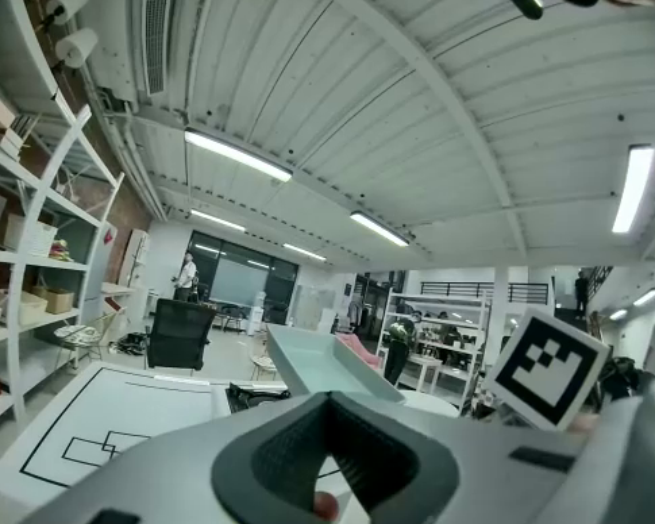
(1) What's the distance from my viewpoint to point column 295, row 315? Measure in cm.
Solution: It's 495.0 centimetres away.
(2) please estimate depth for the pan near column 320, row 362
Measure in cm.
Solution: Close to 33.5 centimetres.
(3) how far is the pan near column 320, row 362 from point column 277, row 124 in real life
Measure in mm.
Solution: It comes to 2457 millimetres.
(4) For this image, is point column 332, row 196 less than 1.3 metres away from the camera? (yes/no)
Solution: no
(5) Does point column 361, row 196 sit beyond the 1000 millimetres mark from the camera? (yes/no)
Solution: yes
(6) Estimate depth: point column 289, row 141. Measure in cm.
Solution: Approximately 225.0 centimetres.
